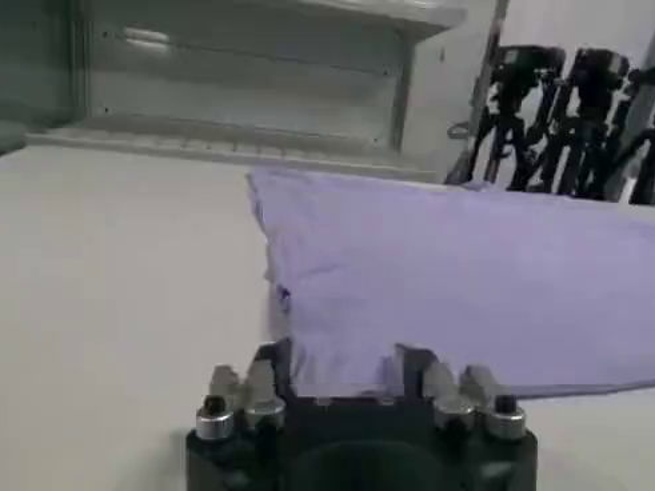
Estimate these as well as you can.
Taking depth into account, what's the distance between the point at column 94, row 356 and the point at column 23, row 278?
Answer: 82 millimetres
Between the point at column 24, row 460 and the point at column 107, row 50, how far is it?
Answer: 1085 millimetres
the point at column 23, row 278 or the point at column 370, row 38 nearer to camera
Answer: The point at column 23, row 278
